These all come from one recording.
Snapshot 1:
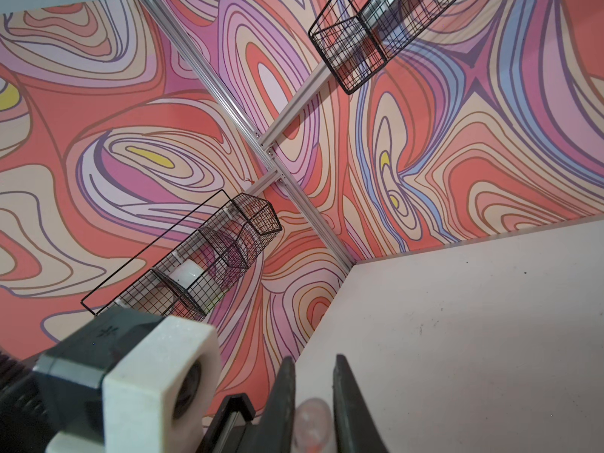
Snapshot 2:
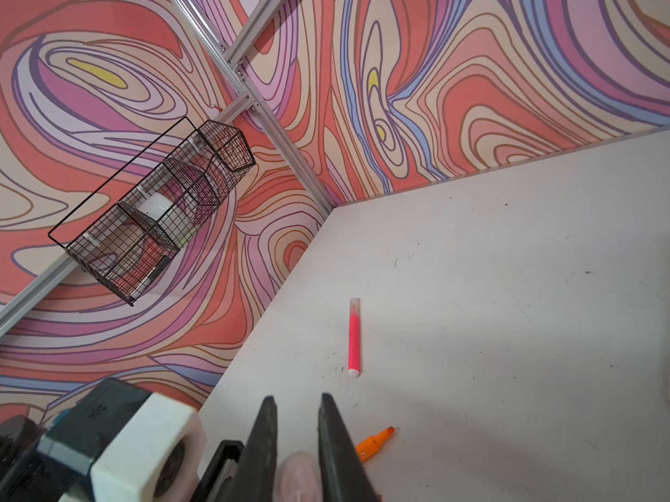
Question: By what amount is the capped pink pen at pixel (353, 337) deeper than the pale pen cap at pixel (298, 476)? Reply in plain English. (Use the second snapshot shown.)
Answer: Compared with the pale pen cap at pixel (298, 476), the capped pink pen at pixel (353, 337) is farther from the lens by 383 mm.

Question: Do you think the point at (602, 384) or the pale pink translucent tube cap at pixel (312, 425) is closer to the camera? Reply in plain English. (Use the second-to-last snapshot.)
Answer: Of the pale pink translucent tube cap at pixel (312, 425) and the point at (602, 384), the one nearer the lens is the pale pink translucent tube cap at pixel (312, 425).

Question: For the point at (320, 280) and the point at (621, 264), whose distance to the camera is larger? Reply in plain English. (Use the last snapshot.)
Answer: For the point at (320, 280) versus the point at (621, 264), the deeper object is the point at (320, 280).

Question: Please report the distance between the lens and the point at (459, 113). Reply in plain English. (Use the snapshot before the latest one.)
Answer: The point at (459, 113) lies at roughly 445 mm from the camera.

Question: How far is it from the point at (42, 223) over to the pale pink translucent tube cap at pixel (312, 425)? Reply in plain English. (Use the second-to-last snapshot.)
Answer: distance from the point at (42, 223) to the pale pink translucent tube cap at pixel (312, 425) is roughly 660 mm

